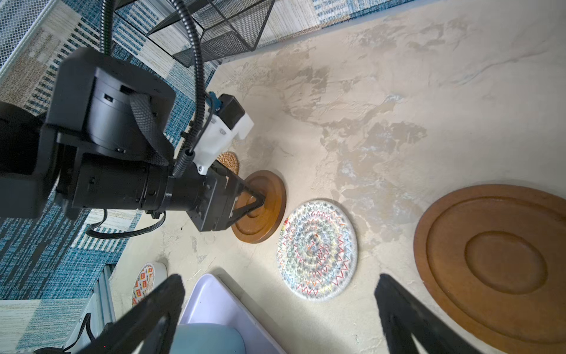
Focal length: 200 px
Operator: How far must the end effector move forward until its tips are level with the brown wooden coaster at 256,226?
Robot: 6.9 inches
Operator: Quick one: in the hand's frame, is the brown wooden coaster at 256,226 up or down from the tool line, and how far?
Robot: 4.4 inches down
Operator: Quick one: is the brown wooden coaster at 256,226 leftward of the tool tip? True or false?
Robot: True
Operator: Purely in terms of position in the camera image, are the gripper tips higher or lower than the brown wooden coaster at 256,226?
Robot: Lower
